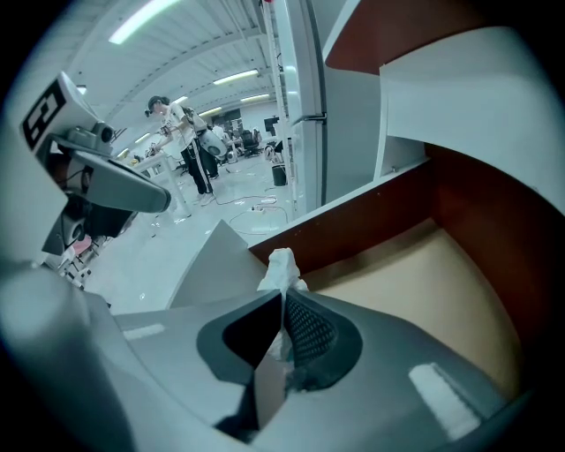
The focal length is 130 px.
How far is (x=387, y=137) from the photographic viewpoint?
10.6 cm

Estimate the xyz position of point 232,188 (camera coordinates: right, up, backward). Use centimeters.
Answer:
(-81.6, 56.9, -194.9)

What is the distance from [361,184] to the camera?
350 mm

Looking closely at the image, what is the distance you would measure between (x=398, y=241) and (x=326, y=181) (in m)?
0.236

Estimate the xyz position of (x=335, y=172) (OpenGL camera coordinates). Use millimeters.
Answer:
(132, 140, -329)

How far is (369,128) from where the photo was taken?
257 mm

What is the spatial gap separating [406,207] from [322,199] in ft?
0.802

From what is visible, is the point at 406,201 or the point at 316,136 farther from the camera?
the point at 316,136

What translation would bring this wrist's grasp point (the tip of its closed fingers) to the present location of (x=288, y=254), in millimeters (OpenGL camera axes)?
(10, 25, -18)

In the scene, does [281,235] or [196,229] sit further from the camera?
[196,229]

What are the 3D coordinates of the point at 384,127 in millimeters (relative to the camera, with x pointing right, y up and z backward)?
(106, 105, -104)

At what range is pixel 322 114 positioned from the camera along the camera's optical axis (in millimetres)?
244

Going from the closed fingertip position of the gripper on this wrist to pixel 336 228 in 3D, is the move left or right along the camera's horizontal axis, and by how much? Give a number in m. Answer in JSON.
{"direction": "right", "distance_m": 0.074}

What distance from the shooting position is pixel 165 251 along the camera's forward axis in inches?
39.17

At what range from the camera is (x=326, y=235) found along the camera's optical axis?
6.88 inches

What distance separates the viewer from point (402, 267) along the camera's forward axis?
0.458 ft

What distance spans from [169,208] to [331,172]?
2298 mm

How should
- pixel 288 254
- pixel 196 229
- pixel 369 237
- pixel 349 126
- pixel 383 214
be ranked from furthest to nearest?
pixel 196 229 → pixel 349 126 → pixel 369 237 → pixel 383 214 → pixel 288 254

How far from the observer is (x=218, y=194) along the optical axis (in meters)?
1.833

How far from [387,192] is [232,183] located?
2.379 m

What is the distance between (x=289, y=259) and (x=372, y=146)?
14.37 inches

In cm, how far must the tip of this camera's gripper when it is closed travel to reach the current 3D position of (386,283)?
14.6

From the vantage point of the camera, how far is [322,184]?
1.139 feet

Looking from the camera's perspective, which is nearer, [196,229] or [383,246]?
[383,246]

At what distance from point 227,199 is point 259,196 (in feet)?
1.437

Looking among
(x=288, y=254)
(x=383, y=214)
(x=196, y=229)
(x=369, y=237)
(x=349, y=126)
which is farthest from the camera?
(x=196, y=229)

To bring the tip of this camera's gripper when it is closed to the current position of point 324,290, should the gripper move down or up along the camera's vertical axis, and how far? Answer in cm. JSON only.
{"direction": "down", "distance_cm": 4.6}
